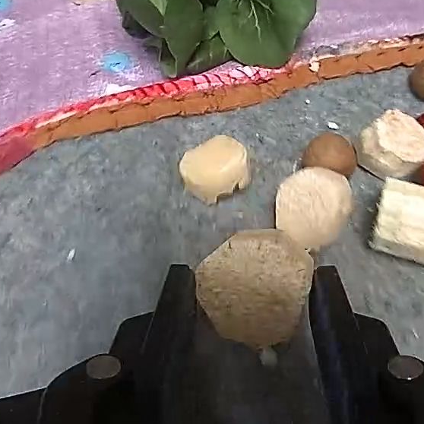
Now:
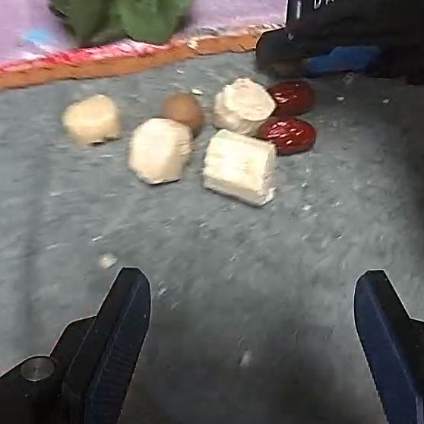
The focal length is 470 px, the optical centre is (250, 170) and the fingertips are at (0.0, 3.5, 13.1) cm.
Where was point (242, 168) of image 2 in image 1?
out of view
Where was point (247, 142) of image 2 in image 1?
out of view
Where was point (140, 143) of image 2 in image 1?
[291, 202]
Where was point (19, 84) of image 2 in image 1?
[109, 127]
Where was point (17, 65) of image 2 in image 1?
[102, 102]
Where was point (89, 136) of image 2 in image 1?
[213, 190]
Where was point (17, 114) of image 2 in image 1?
[112, 166]
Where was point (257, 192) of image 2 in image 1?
out of view
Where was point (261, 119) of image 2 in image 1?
[421, 160]
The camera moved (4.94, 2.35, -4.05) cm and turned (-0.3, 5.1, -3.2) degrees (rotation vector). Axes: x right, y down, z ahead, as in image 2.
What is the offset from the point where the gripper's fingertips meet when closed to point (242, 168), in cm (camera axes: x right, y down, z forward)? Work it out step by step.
Same point in image 1: out of view, so can't triangulate
Estimated depth ≈ 20.4 cm
Right of the camera = (x − centre x) × depth / focal length = (242 − 250) × 20.4 / 470 = -0.3 cm
Down from the camera = (y − centre y) × depth / focal length = (168 − 170) × 20.4 / 470 = -0.1 cm
From the fingertips = (right, down, depth) − fingertips = (-0.3, -0.1, 20.4) − (0.0, 3.5, 13.1) = (-0.3, -3.6, 7.3) cm
Between the fingers? no
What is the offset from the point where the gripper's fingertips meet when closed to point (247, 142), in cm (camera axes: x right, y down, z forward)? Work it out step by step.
Same point in image 1: out of view, so can't triangulate
Estimated depth ≈ 20.7 cm
Right of the camera = (x − centre x) × depth / focal length = (247 − 250) × 20.7 / 470 = -0.1 cm
Down from the camera = (y − centre y) × depth / focal length = (142 − 170) × 20.7 / 470 = -1.2 cm
From the fingertips = (right, down, depth) − fingertips = (-0.1, -1.2, 20.7) − (0.0, 3.5, 13.1) = (-0.1, -4.7, 7.6) cm
Between the fingers? no
